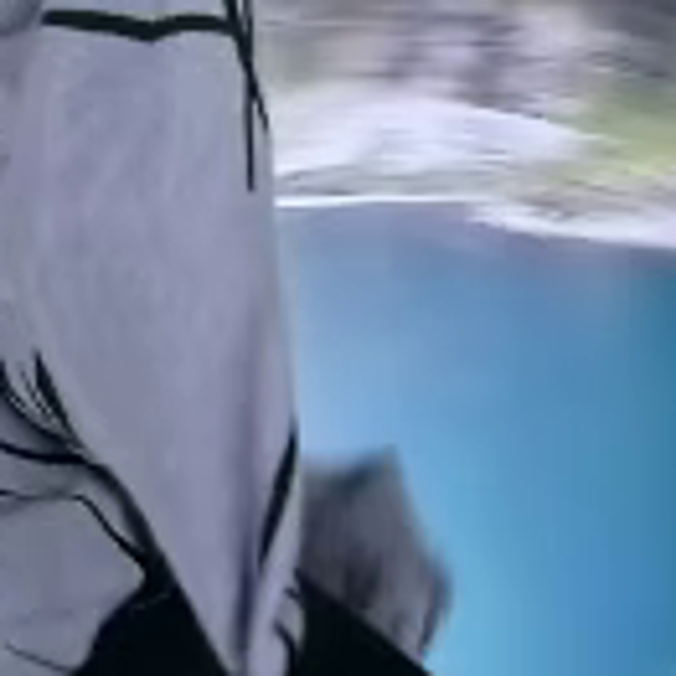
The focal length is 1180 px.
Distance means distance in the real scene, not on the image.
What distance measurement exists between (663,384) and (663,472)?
0.146 feet

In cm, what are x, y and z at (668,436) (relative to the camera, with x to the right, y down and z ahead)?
(16.1, 4.9, 59.7)

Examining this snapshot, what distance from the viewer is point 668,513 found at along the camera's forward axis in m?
0.584

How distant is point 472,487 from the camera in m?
0.564

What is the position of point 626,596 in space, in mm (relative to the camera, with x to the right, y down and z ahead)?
(136, 122, 566)

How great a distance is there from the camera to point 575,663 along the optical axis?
0.550 metres

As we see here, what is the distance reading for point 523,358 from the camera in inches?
23.27

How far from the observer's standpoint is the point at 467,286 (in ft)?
1.953

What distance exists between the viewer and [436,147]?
578 mm

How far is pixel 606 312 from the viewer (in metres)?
0.609

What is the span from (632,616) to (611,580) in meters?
0.019

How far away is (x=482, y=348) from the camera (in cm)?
58.8

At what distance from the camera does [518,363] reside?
0.590 meters

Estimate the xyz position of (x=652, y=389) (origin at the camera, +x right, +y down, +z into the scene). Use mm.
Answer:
(155, 26, 603)
